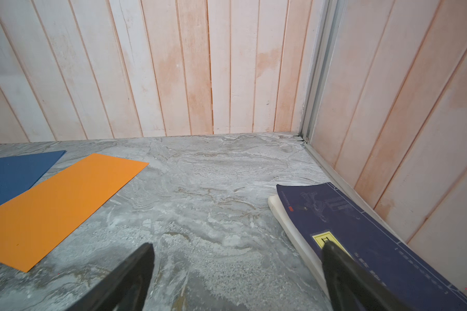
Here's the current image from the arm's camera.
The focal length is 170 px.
How far are the pincers' tips from the yellow sheet seen at (44,214)? (Unit: centimetres)
34 cm

